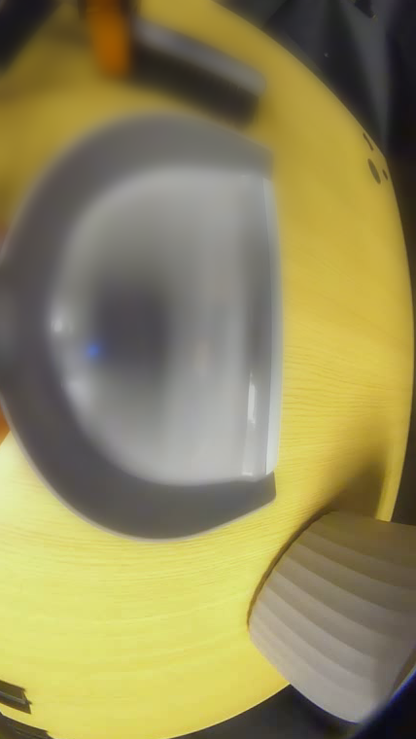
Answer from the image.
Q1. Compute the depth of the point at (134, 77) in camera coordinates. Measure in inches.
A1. 6.1 inches

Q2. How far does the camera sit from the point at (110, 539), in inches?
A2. 6.4 inches

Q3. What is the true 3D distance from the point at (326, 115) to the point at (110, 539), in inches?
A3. 23.6 inches

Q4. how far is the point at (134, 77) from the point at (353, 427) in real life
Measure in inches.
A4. 16.3 inches

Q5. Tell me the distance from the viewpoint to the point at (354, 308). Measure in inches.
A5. 12.2 inches

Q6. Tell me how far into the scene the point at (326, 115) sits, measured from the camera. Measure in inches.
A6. 13.2 inches

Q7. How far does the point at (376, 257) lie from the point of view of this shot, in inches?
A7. 14.4 inches

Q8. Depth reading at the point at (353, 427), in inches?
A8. 12.2 inches

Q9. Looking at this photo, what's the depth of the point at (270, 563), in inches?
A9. 9.6 inches

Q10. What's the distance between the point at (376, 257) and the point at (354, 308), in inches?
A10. 5.5 inches

